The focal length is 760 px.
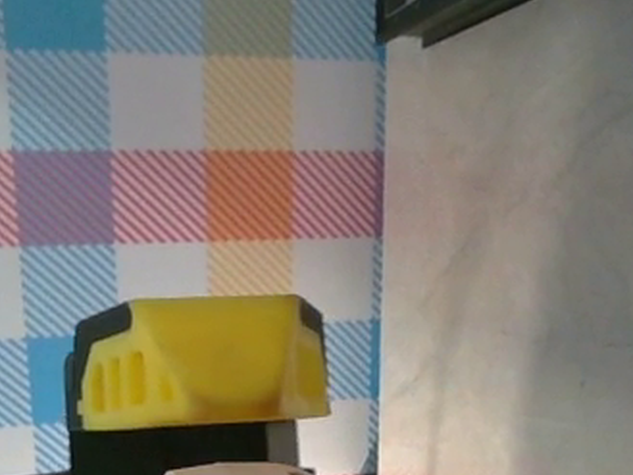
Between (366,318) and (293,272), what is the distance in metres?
0.095

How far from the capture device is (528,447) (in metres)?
0.484

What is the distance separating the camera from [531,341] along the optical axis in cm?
48.0

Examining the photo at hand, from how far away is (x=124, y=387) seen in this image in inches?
5.78

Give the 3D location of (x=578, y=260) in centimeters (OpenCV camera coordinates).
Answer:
(14.8, 1.4, 43.4)

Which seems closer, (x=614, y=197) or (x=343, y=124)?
(x=614, y=197)

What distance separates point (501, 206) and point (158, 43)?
0.372 metres

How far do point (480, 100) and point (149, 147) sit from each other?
32.5 cm

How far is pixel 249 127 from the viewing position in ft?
2.457

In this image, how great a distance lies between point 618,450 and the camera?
39.7 cm

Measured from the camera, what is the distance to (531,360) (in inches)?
18.89

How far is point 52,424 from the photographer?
0.718 meters

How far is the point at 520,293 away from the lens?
0.493 meters

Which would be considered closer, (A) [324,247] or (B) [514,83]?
(B) [514,83]

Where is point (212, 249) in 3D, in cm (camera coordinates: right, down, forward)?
(-10.3, 1.3, 74.8)

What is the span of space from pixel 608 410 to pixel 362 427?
434 millimetres

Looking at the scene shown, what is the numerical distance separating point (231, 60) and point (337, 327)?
0.939ft

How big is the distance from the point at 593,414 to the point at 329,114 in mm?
439

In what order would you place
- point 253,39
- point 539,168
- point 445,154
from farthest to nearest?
point 253,39 → point 445,154 → point 539,168

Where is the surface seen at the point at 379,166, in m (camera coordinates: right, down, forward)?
(0.064, -0.071, 0.790)

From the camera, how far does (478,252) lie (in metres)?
0.549

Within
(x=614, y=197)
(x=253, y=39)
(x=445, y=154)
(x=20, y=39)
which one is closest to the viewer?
(x=614, y=197)

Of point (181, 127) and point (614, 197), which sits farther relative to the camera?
point (181, 127)
